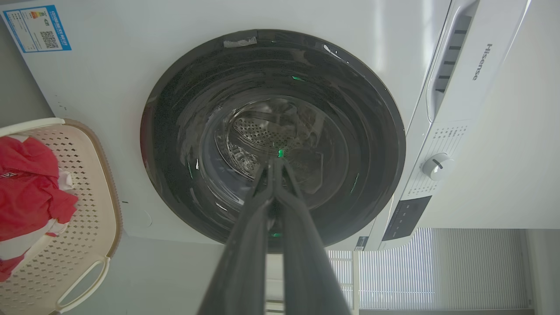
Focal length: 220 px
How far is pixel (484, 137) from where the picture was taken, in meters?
approximately 0.476 metres
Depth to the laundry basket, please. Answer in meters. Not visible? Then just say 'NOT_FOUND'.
approximately 0.451 metres
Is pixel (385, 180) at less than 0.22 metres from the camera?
nope
